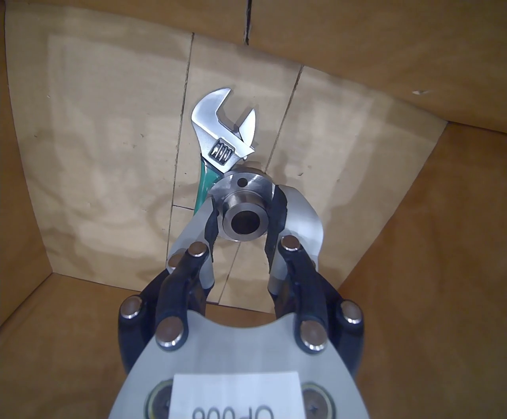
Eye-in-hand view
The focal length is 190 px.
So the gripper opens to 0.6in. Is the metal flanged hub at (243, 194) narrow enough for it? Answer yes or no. No
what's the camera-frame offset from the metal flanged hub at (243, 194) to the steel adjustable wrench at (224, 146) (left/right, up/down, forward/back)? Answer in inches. Left: 0.5in; up: 1.2in; forward: 0.1in
